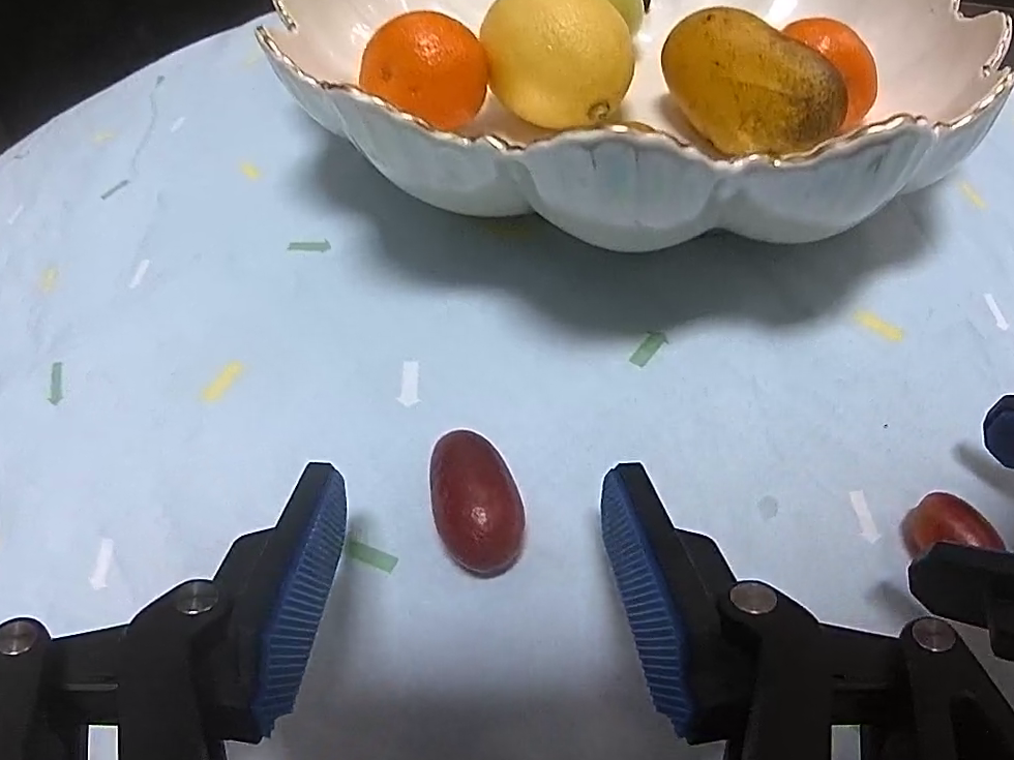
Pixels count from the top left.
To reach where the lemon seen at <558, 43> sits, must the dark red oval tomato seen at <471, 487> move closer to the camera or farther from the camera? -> farther
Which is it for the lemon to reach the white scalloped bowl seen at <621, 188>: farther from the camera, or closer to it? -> closer
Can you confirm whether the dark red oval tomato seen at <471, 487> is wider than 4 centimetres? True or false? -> false
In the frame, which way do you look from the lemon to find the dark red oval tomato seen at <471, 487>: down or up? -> down
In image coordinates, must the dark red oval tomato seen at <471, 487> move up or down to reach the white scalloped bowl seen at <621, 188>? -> up
